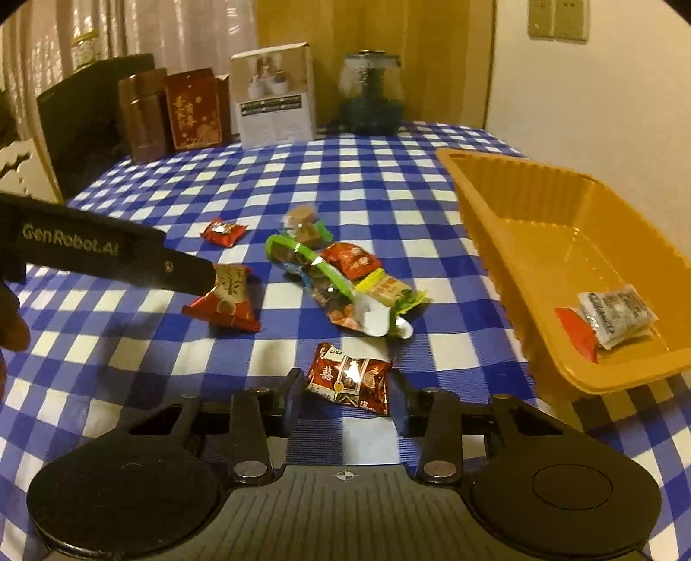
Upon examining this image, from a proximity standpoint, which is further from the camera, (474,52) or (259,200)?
(474,52)

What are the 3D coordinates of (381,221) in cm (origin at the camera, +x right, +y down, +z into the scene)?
(3.7, -7.6, 31.2)

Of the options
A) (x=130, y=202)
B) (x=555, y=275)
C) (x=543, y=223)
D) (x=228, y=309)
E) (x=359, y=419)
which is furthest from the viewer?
(x=130, y=202)

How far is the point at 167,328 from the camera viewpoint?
0.213 meters

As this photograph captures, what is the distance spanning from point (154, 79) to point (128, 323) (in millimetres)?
546

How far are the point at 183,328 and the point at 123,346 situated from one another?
5.2 centimetres

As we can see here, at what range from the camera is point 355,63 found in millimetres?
463

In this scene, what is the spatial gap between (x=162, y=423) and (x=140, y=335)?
0.169 meters

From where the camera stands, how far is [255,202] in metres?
0.355

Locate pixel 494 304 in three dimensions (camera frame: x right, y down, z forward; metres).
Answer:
(0.109, 0.005, 0.218)

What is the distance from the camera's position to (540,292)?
0.132 meters

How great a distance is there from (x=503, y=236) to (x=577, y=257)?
0.575ft

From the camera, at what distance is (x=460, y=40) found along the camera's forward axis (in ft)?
1.648

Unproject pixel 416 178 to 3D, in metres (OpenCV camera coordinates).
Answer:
(0.096, -0.158, 0.398)

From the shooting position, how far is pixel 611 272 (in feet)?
0.801

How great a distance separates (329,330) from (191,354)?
9.4 centimetres

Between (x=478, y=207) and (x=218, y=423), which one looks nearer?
(x=218, y=423)

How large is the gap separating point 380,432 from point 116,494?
0.132 m

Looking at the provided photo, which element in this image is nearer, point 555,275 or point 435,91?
point 555,275

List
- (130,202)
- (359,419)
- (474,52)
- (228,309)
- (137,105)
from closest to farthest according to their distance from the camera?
(359,419) < (228,309) < (130,202) < (137,105) < (474,52)

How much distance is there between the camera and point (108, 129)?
618 millimetres

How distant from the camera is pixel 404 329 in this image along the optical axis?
0.193 metres

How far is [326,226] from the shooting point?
1.009ft
